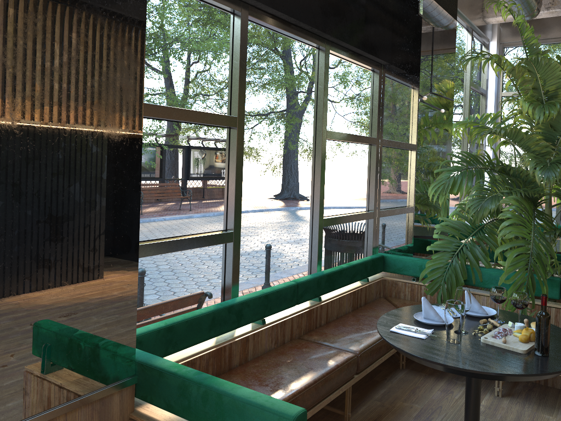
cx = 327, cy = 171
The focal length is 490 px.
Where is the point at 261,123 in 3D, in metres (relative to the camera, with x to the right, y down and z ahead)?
(-0.44, -0.32, 3.25)

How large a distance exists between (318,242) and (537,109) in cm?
207

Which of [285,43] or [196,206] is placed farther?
[285,43]

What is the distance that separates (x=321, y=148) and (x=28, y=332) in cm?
249

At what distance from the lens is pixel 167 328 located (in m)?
2.38

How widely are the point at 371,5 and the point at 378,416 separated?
3214 millimetres

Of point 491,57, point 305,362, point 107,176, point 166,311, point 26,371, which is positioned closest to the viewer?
point 26,371

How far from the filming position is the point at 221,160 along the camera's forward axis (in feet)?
9.66

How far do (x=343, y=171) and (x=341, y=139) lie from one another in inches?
12.3

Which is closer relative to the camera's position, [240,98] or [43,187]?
[43,187]

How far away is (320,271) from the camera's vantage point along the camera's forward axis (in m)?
3.84

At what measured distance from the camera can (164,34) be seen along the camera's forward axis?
8.37 ft

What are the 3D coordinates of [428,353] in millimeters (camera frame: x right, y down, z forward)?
(498, 888, 2371)

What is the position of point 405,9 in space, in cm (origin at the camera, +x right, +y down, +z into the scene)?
(73, -151, 454)

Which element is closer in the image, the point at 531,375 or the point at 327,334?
the point at 531,375

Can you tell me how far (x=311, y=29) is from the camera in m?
3.53

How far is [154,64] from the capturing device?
2.50m

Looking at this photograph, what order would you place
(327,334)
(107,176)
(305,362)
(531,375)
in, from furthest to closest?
(327,334) → (305,362) → (531,375) → (107,176)

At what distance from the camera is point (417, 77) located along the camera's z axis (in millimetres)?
4471

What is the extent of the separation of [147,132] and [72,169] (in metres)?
0.80

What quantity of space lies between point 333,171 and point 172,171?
170cm

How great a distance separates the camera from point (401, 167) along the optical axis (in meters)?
4.54

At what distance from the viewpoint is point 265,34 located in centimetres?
325
